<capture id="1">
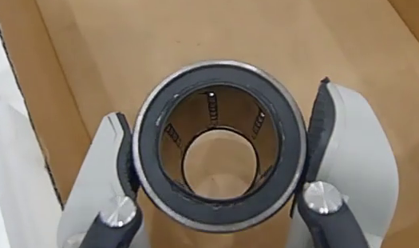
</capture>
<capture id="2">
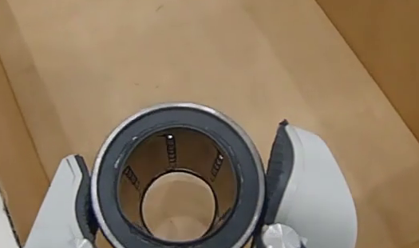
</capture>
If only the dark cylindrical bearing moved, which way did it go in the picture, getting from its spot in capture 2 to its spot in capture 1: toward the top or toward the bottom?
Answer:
Toward the top.
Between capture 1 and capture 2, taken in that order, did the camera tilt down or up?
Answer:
Up.
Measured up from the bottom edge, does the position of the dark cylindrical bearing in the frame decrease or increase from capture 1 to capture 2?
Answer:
Decrease.
